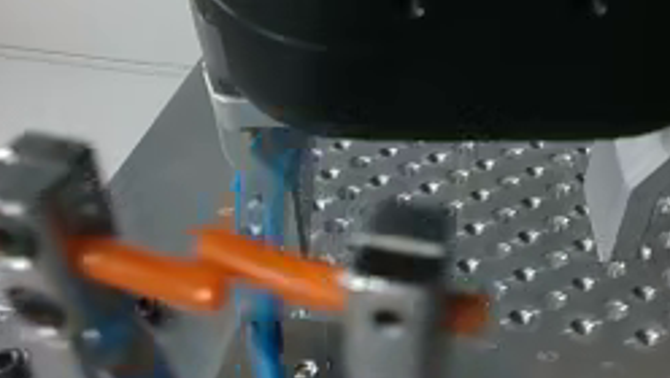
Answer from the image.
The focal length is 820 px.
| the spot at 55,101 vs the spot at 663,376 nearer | The spot at 663,376 |
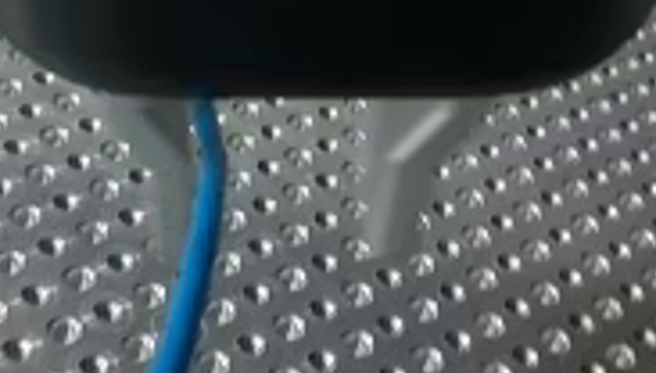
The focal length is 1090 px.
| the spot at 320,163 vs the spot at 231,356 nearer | The spot at 231,356 |
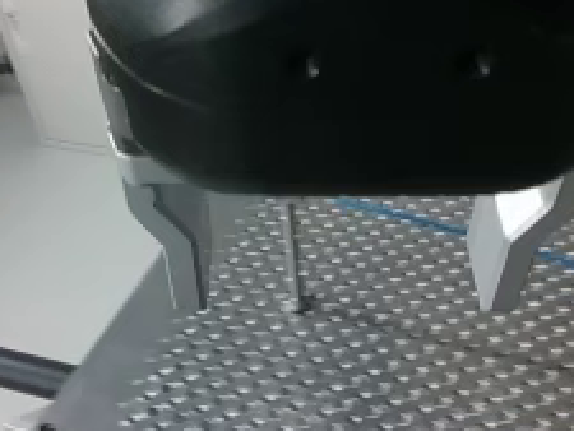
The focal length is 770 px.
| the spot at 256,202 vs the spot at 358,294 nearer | The spot at 358,294 |
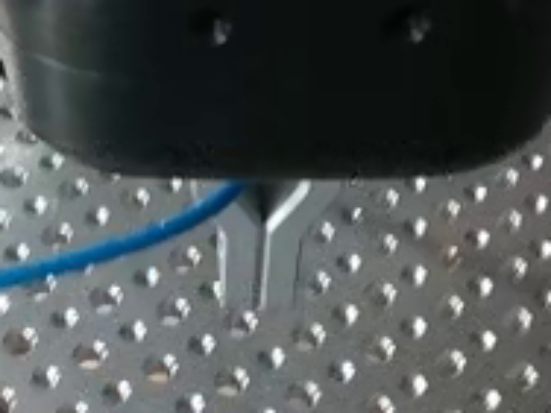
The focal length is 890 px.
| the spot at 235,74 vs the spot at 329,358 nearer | The spot at 235,74 |
